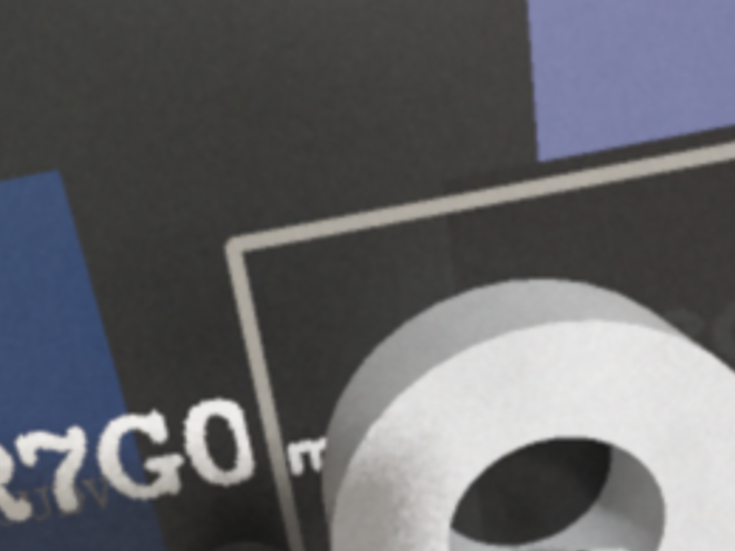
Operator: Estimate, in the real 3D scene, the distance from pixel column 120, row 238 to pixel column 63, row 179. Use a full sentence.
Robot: Measured in 3D, the distance from pixel column 120, row 238 to pixel column 63, row 179 is 1.2 cm.
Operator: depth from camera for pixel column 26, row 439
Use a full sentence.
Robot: From the look of it, pixel column 26, row 439 is 12.5 cm from the camera.
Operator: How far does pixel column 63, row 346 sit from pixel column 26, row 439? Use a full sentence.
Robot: The distance from pixel column 26, row 439 to pixel column 63, row 346 is 1.8 cm.
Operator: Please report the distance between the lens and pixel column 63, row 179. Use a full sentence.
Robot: The distance from the camera to pixel column 63, row 179 is 11.4 cm.
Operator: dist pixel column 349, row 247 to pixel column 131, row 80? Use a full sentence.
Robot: The distance separating pixel column 349, row 247 and pixel column 131, row 80 is roughly 4.0 cm.
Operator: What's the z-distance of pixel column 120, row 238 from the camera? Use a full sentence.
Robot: From the viewpoint of this photo, pixel column 120, row 238 is 11.8 cm away.
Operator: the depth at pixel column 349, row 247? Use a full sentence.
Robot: Along the camera's viewing axis, pixel column 349, row 247 is 12.3 cm out.
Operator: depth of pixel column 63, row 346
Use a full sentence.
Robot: Seen from the camera, pixel column 63, row 346 lies at a depth of 12.1 cm.
